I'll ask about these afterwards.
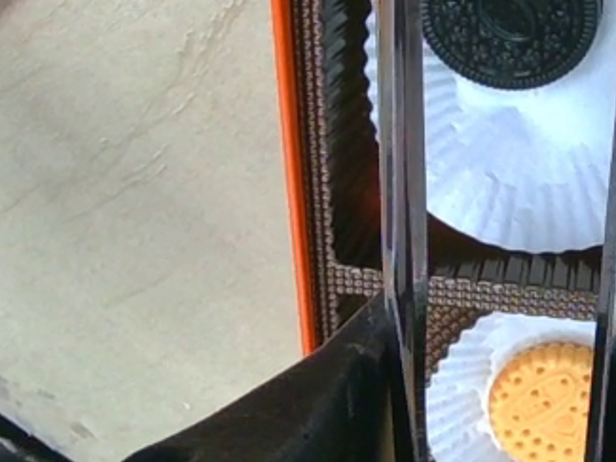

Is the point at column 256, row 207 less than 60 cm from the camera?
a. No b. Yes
b
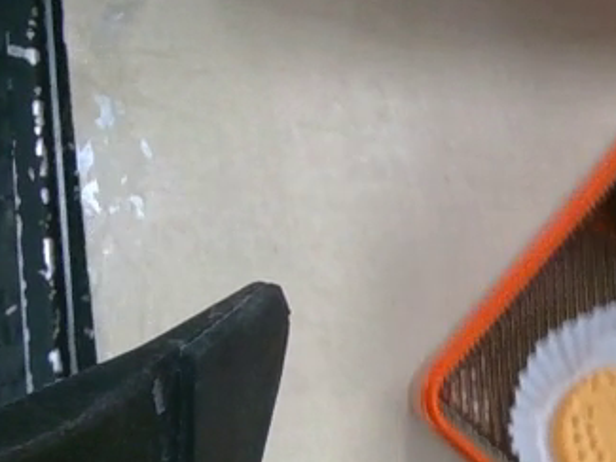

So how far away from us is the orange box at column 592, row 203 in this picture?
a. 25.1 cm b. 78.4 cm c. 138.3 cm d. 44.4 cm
a
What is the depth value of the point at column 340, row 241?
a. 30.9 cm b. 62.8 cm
a
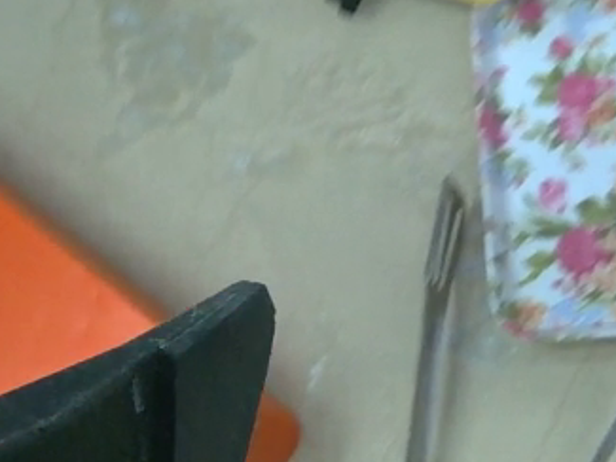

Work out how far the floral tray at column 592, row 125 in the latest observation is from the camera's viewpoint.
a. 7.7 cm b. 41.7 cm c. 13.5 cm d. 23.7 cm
b
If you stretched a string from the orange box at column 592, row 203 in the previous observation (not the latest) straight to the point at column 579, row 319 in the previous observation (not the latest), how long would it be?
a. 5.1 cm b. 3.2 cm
a
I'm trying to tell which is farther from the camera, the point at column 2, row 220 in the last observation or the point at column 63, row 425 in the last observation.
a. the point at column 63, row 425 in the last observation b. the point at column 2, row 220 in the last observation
b
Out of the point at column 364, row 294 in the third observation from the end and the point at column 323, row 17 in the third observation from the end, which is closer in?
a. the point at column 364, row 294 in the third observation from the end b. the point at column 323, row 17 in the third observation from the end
b
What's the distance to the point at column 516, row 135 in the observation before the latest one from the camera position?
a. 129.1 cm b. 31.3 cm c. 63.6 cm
b
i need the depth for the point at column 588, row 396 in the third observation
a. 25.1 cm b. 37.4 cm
b
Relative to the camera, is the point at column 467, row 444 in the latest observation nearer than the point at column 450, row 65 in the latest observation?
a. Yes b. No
a
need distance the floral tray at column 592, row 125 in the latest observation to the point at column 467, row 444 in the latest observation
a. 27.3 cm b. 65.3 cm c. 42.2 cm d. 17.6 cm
d
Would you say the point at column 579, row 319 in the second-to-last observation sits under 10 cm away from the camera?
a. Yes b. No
b
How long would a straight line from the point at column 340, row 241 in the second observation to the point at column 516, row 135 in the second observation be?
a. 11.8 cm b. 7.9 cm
b
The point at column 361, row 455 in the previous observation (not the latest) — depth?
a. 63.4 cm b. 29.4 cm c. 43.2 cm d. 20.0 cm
b
